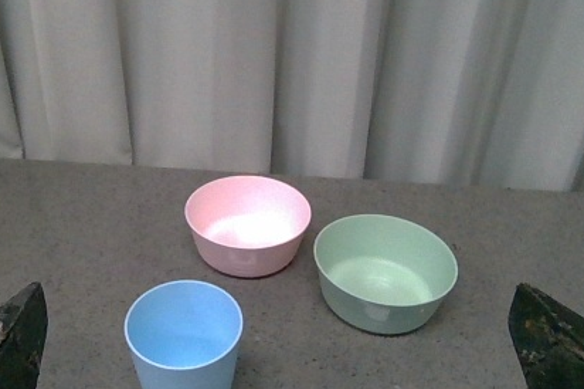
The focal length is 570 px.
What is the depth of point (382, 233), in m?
0.529
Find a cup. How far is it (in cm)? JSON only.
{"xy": [183, 327], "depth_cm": 41.0}
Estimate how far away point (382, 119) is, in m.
0.679
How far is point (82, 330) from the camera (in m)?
0.471
